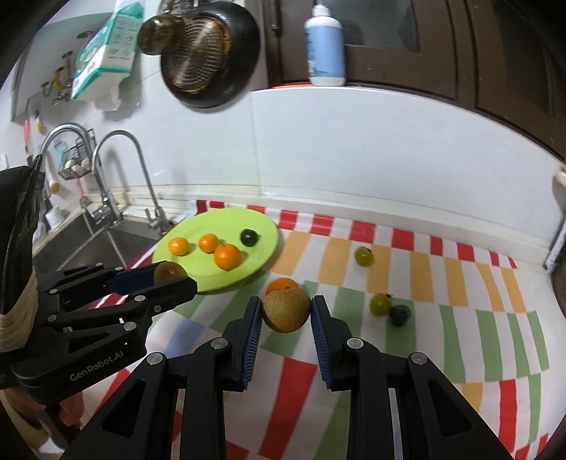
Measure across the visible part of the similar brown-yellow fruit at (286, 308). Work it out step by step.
Real size ≈ 2.4 cm
Endpoints: (286, 288), (286, 332)
Size in the image = 332 - 288 = 44 px
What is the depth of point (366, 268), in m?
0.30
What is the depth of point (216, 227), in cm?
40.3
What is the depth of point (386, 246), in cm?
34.1
